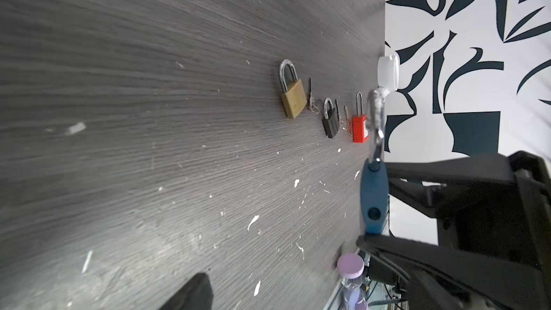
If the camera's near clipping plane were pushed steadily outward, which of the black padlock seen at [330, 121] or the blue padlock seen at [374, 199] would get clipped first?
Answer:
The blue padlock.
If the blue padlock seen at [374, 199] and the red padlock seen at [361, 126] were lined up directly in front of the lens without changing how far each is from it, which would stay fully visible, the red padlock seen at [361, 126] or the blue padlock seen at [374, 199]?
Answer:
The blue padlock.
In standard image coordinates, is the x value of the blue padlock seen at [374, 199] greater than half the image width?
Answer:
Yes.
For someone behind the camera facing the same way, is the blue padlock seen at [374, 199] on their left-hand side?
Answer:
No.
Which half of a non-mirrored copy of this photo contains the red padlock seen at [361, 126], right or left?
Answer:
Right.
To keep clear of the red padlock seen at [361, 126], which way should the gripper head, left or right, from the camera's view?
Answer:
Left.
